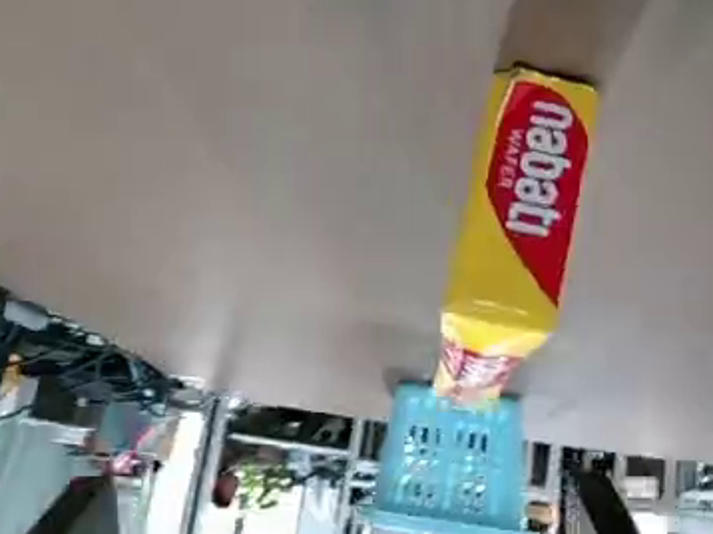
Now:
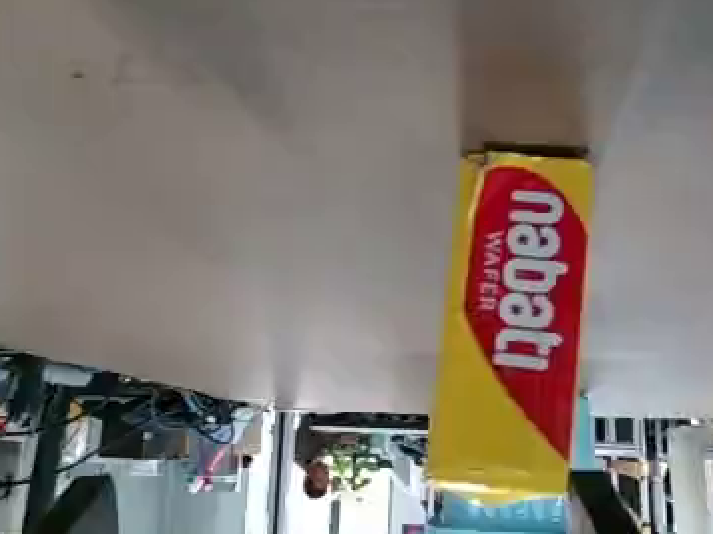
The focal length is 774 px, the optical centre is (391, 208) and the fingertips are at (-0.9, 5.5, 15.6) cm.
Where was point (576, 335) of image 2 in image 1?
[572, 215]
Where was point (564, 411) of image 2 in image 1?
[556, 269]
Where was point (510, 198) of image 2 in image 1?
[532, 105]
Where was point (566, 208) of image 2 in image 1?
[575, 119]
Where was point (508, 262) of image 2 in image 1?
[525, 153]
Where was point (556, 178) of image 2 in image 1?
[569, 96]
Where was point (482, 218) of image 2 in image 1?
[509, 117]
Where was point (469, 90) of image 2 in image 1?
[518, 3]
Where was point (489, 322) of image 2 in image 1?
[505, 196]
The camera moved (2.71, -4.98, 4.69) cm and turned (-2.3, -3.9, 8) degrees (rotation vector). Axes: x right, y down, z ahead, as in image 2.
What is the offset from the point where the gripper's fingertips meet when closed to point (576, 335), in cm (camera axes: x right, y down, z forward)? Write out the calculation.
Match in image 1: (572, 215)
Lens distortion: small
With the camera's turn undone = (572, 215) rotated by (2.3, 3.9, -8) degrees = (626, 154)
Parallax in y = 154 − 335 = -181 px
Pixels from centre = 154 − 208 = -54 px
Depth = (focal length × move down − pixels from centre × move ahead) ÷ parallax = (774 × (-4.98) − (-54) × 4.69) ÷ (-181) = (-3854.52 − (-253.26)) ÷ (-181) = -3601.26 ÷ (-181) = 19.9 cm
Right of the camera = (x − centre x) × depth ÷ focal length = (576 − 391) × 19.9 ÷ 774 = 4.8 cm
Down from the camera = (y − centre y) × depth ÷ focal length = (335 − 208) × 19.9 ÷ 774 = 3.3 cm
Offset = (right, down, depth) − fingertips = (4.8, 3.3, 19.9) − (-0.9, 5.5, 15.6) = (5.7, -2.2, 4.3) cm
Between the fingers? no
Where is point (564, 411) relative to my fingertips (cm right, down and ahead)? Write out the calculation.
Match in image 1: (556, 269)
Lens distortion: small
With the camera's turn undone = (556, 269) rotated by (2.3, 3.9, -8) degrees = (616, 211)
Parallax in y = 211 − 411 = -200 px
Pixels from centre = 211 − 208 = 3 px
Depth = (focal length × move down − pixels from centre × move ahead) ÷ parallax = (774 × (-4.98) − 3 × 4.69) ÷ (-200) = (-3854.52 − 14.07) ÷ (-200) = -3868.59 ÷ (-200) = 19.3 cm
Right of the camera = (x − centre x) × depth ÷ focal length = (564 − 391) × 19.3 ÷ 774 = 4.3 cm
Down from the camera = (y − centre y) × depth ÷ focal length = (411 − 208) × 19.3 ÷ 774 = 5.1 cm
Offset = (right, down, depth) − fingertips = (4.3, 5.1, 19.3) − (-0.9, 5.5, 15.6) = (5.2, -0.4, 3.7) cm
Between the fingers? no
